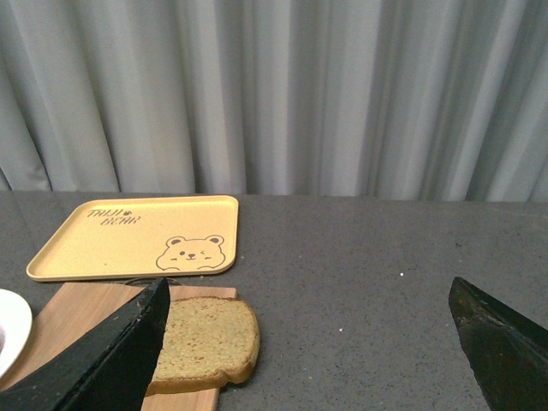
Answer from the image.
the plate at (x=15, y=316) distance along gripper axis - 20cm
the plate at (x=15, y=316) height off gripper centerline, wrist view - down: 24cm
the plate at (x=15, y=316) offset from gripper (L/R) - left: 31cm
